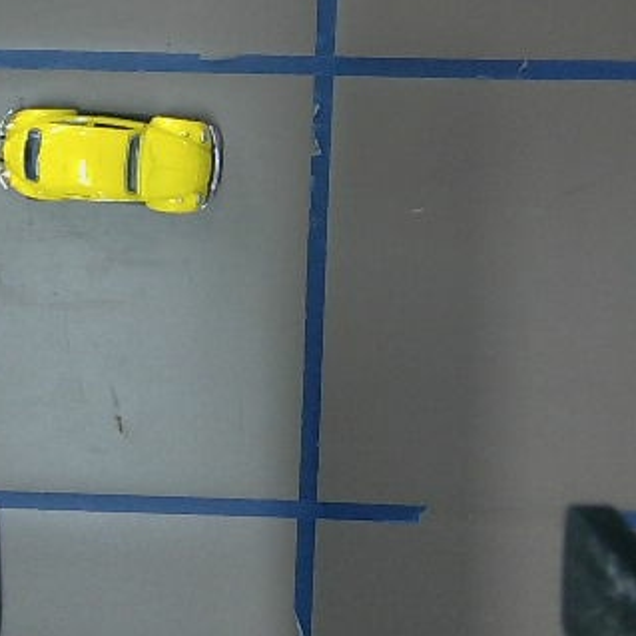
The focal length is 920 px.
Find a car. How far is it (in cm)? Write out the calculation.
Position in the image: (108, 156)
Opposite edges: (105, 202), (113, 115)
Apparent size = √((113 − 105)² + (202 − 115)²) = 87 px
Real size ≈ 4.5 cm
Depth = focal length × real size ÷ apparent size = 920 × 4.5 ÷ 87 = 47.6 cm
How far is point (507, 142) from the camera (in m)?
0.477
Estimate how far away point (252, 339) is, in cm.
49.3
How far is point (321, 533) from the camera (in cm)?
50.4
